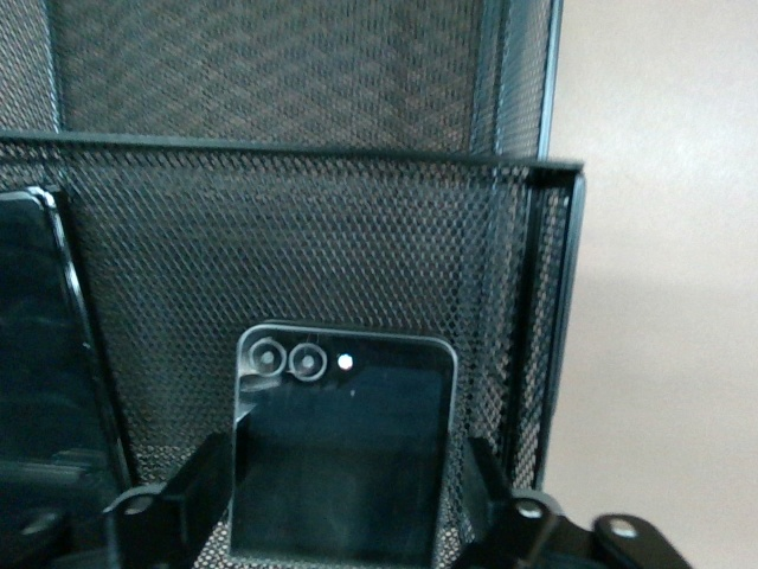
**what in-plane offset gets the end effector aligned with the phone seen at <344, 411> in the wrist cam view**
0.1 inches to the left and 0.8 inches up in the tool frame.

